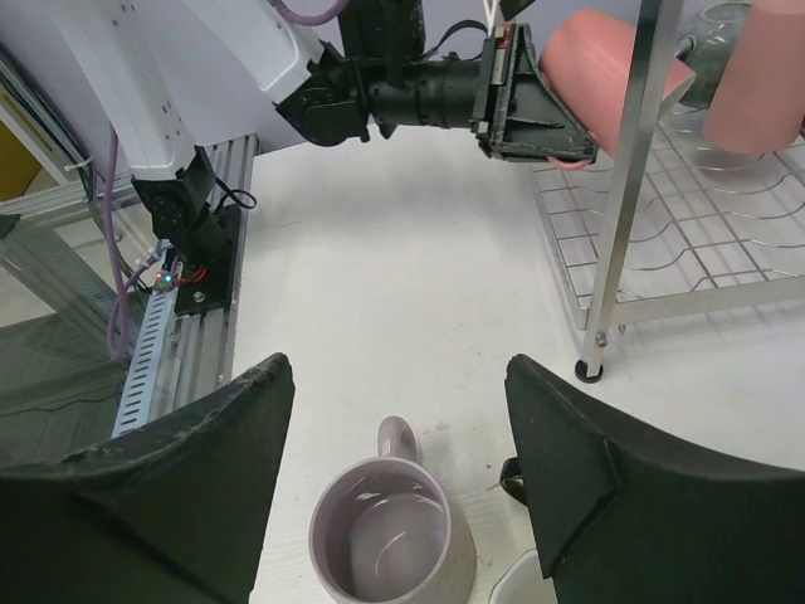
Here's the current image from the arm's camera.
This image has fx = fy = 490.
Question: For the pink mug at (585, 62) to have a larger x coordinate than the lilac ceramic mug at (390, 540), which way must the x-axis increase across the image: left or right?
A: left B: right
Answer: B

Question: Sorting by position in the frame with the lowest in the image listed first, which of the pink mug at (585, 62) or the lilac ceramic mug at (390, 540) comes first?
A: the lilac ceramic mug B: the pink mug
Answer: A

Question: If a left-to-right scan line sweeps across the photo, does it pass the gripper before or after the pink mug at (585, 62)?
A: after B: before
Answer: B

